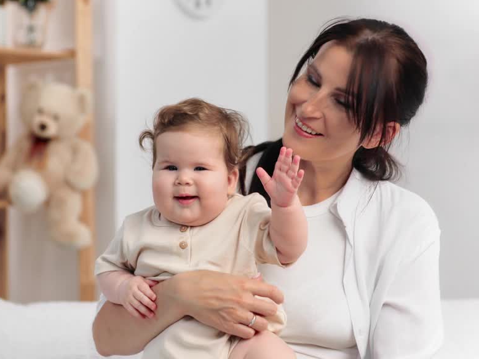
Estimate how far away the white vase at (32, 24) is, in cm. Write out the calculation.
Edges: (39, 5), (39, 48)
Physical span ≈ 16.1 cm
Span in pixels = 48 − 5 = 43 px
Focal length ≈ 770 px
Depth = focal length × physical span / span in pixels = 770 × 16.1 / 43 = 288.3 cm
